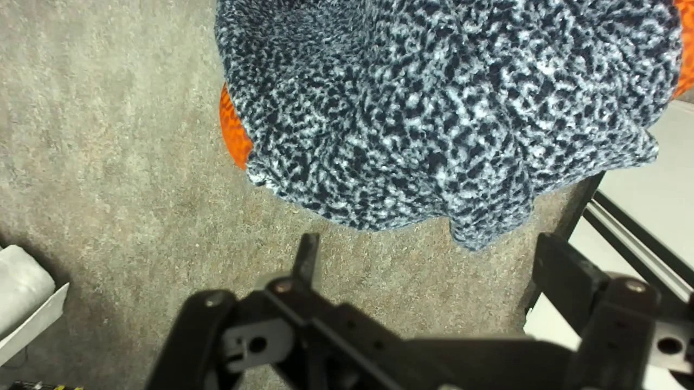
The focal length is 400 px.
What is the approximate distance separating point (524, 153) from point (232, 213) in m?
1.38

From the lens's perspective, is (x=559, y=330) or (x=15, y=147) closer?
(x=559, y=330)

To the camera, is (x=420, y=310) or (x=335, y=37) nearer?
(x=335, y=37)

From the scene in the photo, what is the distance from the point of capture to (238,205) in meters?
1.52

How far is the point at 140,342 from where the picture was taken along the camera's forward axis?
1881 millimetres

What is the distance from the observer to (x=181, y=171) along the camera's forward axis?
4.860ft

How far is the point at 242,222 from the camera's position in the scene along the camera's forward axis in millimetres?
1548

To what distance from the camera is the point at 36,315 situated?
1.50 m

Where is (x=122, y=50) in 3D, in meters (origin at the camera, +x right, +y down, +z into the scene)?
(-0.747, -0.480, 1.316)

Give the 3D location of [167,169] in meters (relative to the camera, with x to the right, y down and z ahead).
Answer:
(-0.672, -0.099, 1.482)

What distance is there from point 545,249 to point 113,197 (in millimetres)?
1721

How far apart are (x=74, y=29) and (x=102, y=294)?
111.0 cm

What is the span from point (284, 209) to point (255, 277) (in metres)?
0.35

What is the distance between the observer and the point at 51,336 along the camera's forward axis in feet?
6.28

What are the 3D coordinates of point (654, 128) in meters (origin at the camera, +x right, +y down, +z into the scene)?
(0.820, -0.180, 1.065)

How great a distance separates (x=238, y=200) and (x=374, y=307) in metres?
0.71

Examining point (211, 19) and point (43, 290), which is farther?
point (43, 290)

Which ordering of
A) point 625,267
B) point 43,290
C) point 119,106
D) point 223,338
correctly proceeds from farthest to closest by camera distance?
1. point 43,290
2. point 119,106
3. point 625,267
4. point 223,338

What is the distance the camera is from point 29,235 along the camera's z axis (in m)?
1.66

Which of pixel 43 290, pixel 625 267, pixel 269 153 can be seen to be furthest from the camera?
pixel 43 290

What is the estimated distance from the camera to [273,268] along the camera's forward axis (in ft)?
5.33

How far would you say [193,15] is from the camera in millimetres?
1249

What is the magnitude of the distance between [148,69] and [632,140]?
4.640 ft
